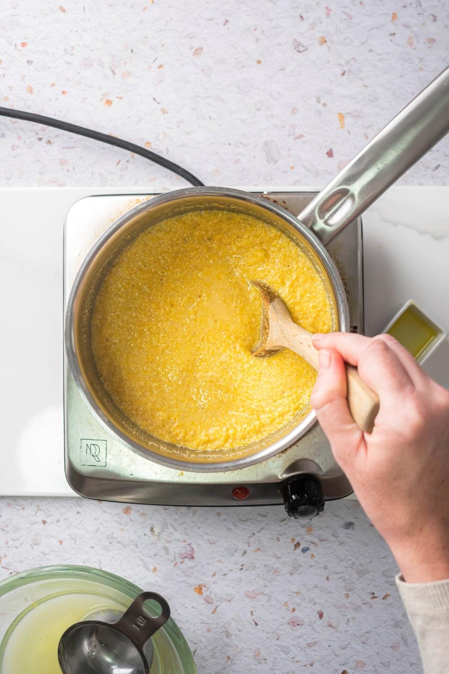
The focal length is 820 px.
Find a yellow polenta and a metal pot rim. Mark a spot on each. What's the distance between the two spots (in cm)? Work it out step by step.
Yellow polenta: at (205, 330), depth ≈ 57.9 cm
Metal pot rim: at (71, 338), depth ≈ 54.6 cm
Gap in the image plane ≈ 8.9 cm
Depth gap = 57.9 - 54.6 = 3.3 cm
Distance = √(gap in the image plane² + depth gap²) = √(8.9² + 3.3²) = 9.5 cm
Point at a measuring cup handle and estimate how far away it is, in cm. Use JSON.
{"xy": [143, 618], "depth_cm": 59.2}
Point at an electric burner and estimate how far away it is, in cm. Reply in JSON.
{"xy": [191, 486], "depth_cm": 59.5}
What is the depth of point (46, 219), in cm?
65.8
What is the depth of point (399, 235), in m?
0.649
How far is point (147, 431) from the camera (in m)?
0.583
